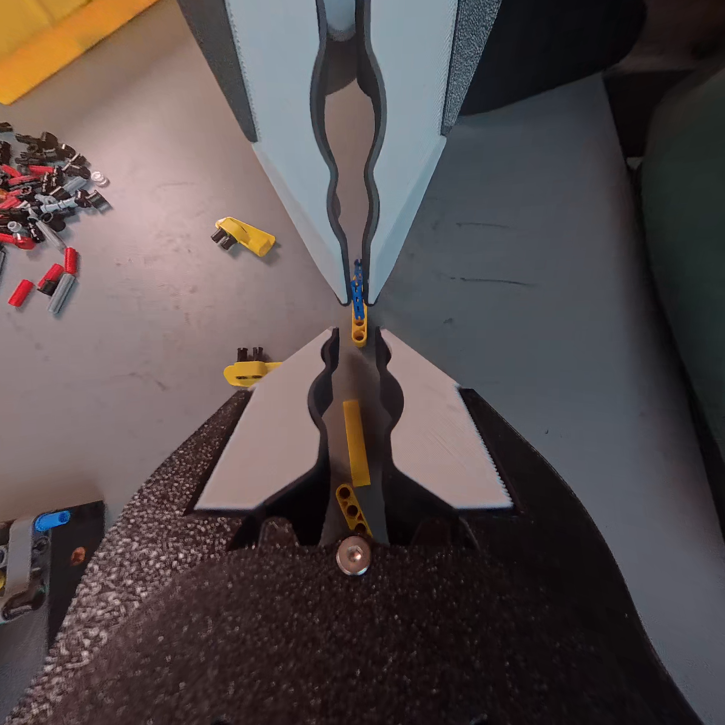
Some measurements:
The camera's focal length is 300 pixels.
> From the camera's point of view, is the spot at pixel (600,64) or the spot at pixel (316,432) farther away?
the spot at pixel (600,64)
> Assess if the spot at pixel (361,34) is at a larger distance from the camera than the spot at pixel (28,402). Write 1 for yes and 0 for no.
0
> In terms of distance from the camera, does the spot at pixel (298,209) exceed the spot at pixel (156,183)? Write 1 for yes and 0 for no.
0
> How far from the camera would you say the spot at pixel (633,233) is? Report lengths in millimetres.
177 mm
